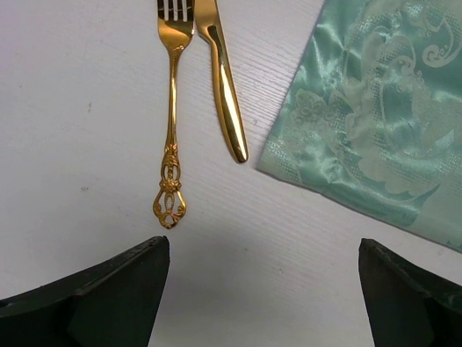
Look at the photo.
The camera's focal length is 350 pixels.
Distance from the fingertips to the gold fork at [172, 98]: 17 centimeters.
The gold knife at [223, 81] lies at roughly 26 centimeters from the camera.
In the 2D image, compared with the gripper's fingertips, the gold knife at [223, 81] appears higher.
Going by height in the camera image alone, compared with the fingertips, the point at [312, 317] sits lower.
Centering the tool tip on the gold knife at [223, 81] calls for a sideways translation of 3 centimeters to the left.
